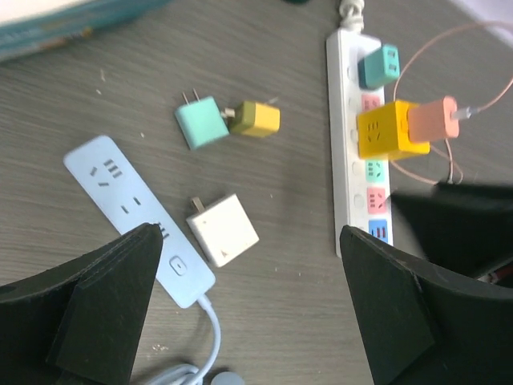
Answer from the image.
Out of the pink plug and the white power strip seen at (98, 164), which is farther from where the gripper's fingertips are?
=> the pink plug
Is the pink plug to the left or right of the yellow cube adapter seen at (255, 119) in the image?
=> right
